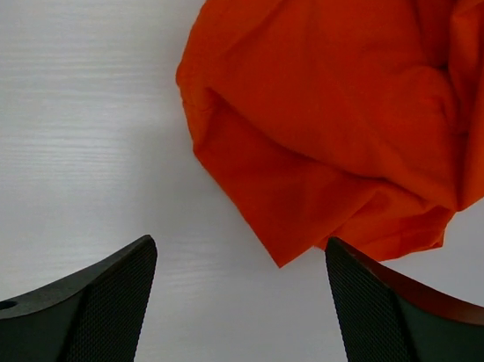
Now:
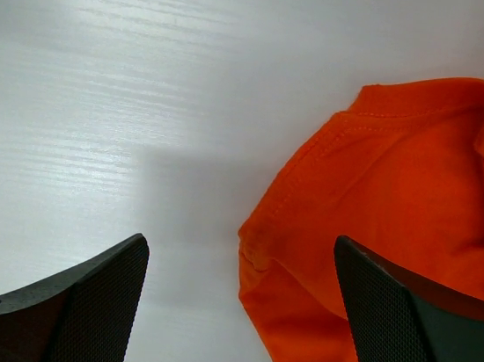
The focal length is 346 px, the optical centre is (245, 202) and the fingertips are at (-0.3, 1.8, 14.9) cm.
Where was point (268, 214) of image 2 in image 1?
[197, 50]
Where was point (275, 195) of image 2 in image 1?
[200, 30]
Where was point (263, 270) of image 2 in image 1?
[205, 108]
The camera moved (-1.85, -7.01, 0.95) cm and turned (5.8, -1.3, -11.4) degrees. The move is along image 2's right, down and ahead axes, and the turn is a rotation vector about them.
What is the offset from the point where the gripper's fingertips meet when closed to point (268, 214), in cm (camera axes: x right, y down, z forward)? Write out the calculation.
Match in image 1: (197, 50)
Lens distortion: small
Corrected for the turn = (197, 50) rotated by (-5.8, 1.3, 11.4) degrees = (233, 85)
Shift in y = 85 − 214 = -129 px
Pixels from centre = 85 − 202 = -117 px
Depth = (focal length × move down − pixels from centre × move ahead) ÷ shift = (346 × (-7.01) − (-117) × 0.95) ÷ (-129) = (-2425.46 − (-111.15)) ÷ (-129) = -2314.31 ÷ (-129) = 17.9 cm
Right of the camera = (x − centre x) × depth ÷ focal length = (268 − 245) × 17.9 ÷ 346 = 1.2 cm
Down from the camera = (y − centre y) × depth ÷ focal length = (214 − 202) × 17.9 ÷ 346 = 0.6 cm
From the fingertips = (right, down, depth) − fingertips = (1.2, 0.6, 17.9) − (-0.3, 1.8, 14.9) = (1.5, -1.2, 3.0) cm
Between the fingers? no
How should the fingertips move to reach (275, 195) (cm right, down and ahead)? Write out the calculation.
Match in image 1: (200, 30)
Lens distortion: small
Corrected for the turn = (200, 30) rotated by (-5.8, 1.3, 11.4) degrees = (240, 67)
Shift in y = 67 − 195 = -128 px
Pixels from centre = 67 − 202 = -135 px
Depth = (focal length × move down − pixels from centre × move ahead) ÷ shift = (346 × (-7.01) − (-135) × 0.95) ÷ (-128) = (-2425.46 − (-128.25)) ÷ (-128) = -2297.21 ÷ (-128) = 17.9 cm
Right of the camera = (x − centre x) × depth ÷ focal length = (275 − 245) × 17.9 ÷ 346 = 1.6 cm
Down from the camera = (y − centre y) × depth ÷ focal length = (195 − 202) × 17.9 ÷ 346 = -0.4 cm
From the fingertips = (right, down, depth) − fingertips = (1.6, -0.4, 17.9) − (-0.3, 1.8, 14.9) = (1.9, -2.2, 3.0) cm
Between the fingers? no
